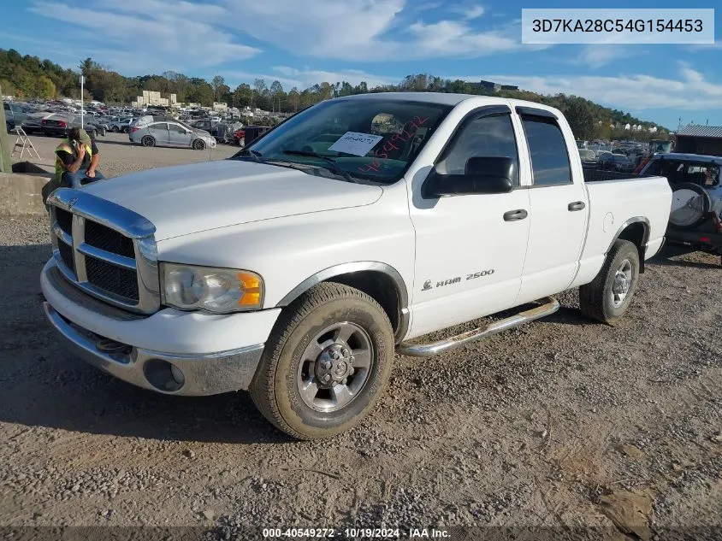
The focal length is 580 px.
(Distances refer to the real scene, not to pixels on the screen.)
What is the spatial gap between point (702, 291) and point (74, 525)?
24.7 feet

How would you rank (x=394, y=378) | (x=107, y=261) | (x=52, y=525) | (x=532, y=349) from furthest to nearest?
(x=532, y=349) → (x=394, y=378) → (x=107, y=261) → (x=52, y=525)

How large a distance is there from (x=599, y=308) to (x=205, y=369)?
414 cm

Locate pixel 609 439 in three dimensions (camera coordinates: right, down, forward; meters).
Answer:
(1.52, 1.04, 3.57)

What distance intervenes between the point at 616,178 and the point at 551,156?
132 inches

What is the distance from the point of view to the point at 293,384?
119 inches

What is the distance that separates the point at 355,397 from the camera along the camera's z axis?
3.37 meters

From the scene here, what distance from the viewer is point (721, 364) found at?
491cm

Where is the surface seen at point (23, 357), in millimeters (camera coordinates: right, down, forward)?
(-2346, 607, 4041)

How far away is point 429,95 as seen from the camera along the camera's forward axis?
431 cm

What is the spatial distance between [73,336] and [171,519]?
3.82ft

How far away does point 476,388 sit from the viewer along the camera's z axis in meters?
4.15

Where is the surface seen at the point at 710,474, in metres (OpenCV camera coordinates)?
(1.95, 1.14, 3.25)

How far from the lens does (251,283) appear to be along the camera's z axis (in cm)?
277

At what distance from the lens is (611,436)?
3.61m

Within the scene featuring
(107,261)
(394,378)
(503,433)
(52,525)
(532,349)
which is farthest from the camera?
(532,349)

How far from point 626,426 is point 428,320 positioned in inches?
57.4

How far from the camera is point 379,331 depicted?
3318 millimetres

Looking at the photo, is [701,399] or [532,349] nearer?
[701,399]

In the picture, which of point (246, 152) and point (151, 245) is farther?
point (246, 152)

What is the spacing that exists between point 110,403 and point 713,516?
11.0 feet

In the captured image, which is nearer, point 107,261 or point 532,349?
point 107,261

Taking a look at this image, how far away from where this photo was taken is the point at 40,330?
4.50 meters
